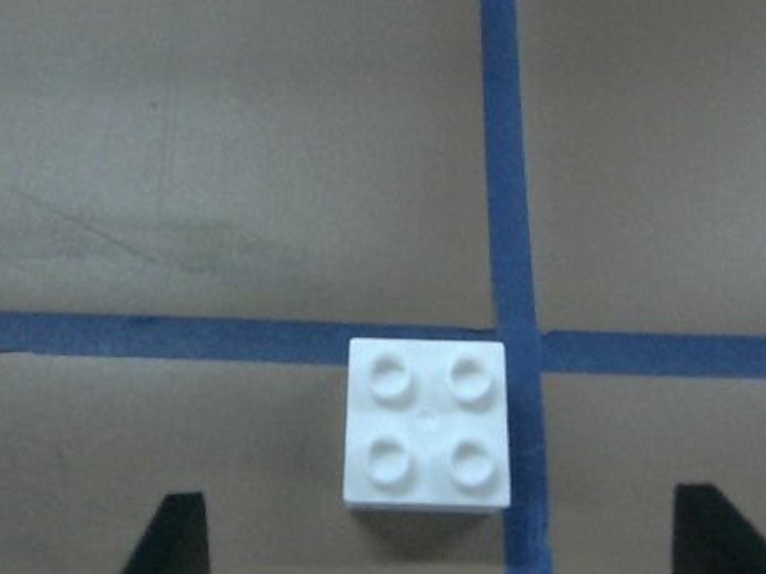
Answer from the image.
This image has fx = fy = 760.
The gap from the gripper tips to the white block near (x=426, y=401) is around 2.7 centimetres.
